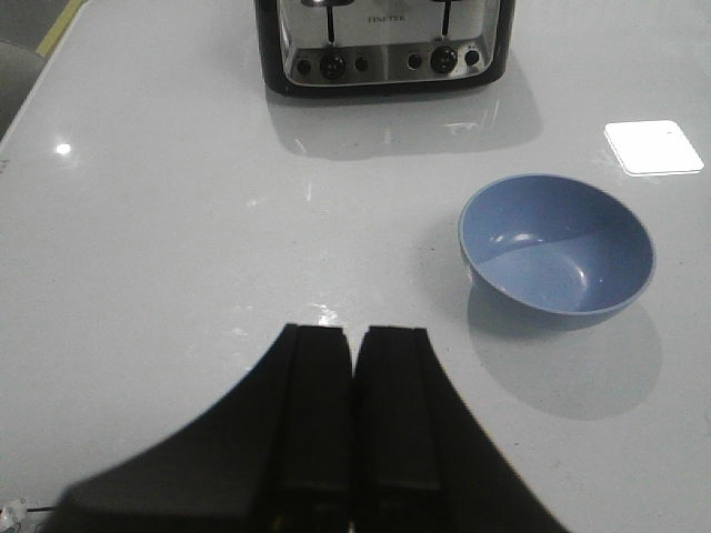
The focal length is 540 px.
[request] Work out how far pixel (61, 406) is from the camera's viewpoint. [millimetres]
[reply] 376 millimetres
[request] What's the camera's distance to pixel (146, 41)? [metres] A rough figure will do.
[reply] 0.71 metres
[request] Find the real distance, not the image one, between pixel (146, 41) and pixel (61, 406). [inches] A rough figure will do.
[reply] 20 inches
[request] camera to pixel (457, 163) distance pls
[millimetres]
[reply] 531 millimetres
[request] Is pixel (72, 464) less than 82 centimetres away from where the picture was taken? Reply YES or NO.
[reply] YES
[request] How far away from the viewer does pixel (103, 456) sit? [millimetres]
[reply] 353 millimetres
